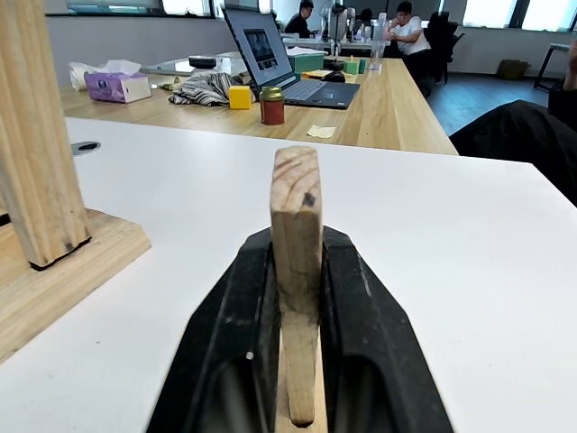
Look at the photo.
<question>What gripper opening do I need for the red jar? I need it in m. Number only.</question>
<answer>0.045</answer>
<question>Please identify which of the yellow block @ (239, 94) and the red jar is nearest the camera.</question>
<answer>red jar</answer>
